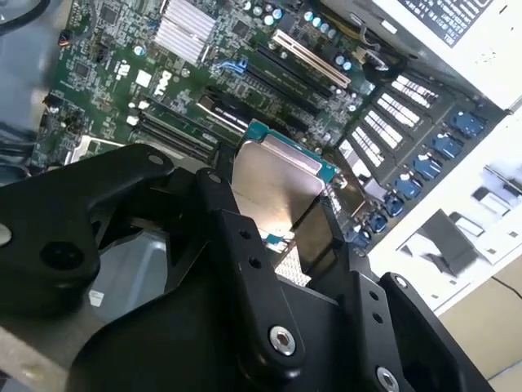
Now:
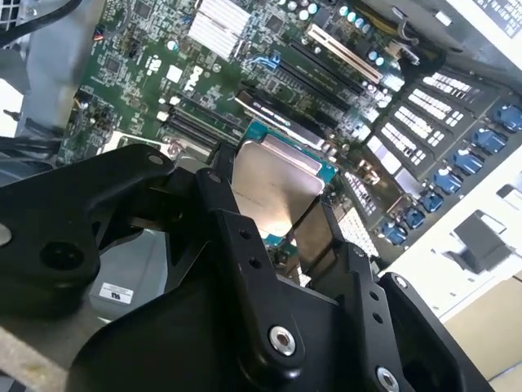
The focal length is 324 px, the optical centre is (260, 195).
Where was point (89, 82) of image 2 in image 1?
[59, 87]
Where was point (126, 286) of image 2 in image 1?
[98, 289]
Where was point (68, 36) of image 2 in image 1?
[37, 40]
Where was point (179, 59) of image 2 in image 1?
[148, 64]
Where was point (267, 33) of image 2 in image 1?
[234, 38]
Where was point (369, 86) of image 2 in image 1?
[337, 91]
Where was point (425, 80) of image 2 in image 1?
[393, 84]
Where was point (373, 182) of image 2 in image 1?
[342, 186]
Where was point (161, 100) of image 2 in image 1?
[130, 105]
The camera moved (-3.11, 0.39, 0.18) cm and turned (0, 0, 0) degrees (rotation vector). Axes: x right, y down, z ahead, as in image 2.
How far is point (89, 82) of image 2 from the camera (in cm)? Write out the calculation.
Match in image 1: (59, 87)
Lens distortion: small
With the camera's turn undone = (59, 87) rotated by (0, 0, 0) degrees = (59, 87)
Shift in x = 59 − 89 = -30 px
Pixels from centre = 59 − 260 = -201 px
Depth = (focal length × move right − pixels from centre × move ahead) / shift = (324 × (-3.11) − (-201) × 0.18) / (-30) = (-1007.64 − (-36.18)) / (-30) = -971.46 / (-30) = 32.4 cm
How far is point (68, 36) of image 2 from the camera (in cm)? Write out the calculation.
Match in image 1: (37, 40)
Lens distortion: small
With the camera's turn undone = (37, 40) rotated by (0, 0, 0) degrees = (37, 40)
Shift in x = 37 − 68 = -31 px
Pixels from centre = 37 − 260 = -223 px
Depth = (focal length × move right − pixels from centre × move ahead) / shift = (324 × (-3.11) − (-223) × 0.18) / (-31) = (-1007.64 − (-40.14)) / (-31) = -967.5 / (-31) = 31.2 cm
